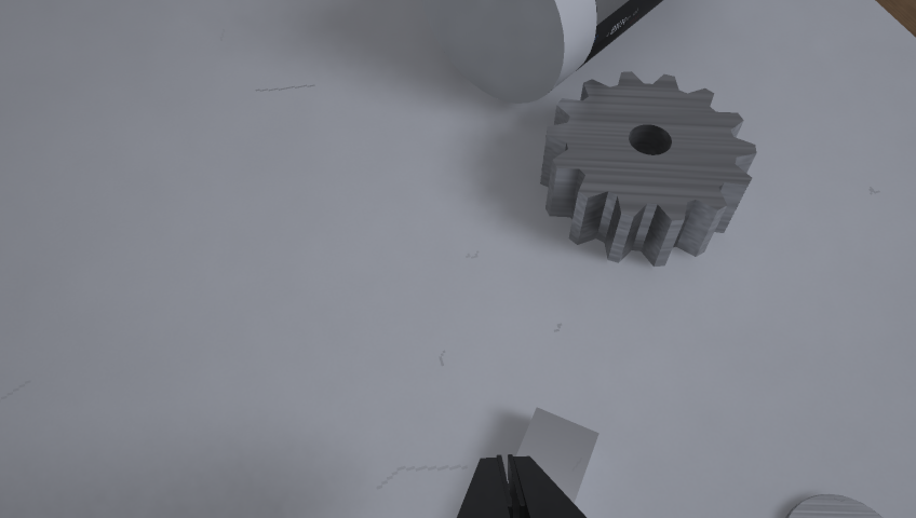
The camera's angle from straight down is 35 deg.
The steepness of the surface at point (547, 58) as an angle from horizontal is 90 deg.
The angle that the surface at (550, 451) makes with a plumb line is 90 deg.
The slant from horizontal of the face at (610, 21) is 89 deg.
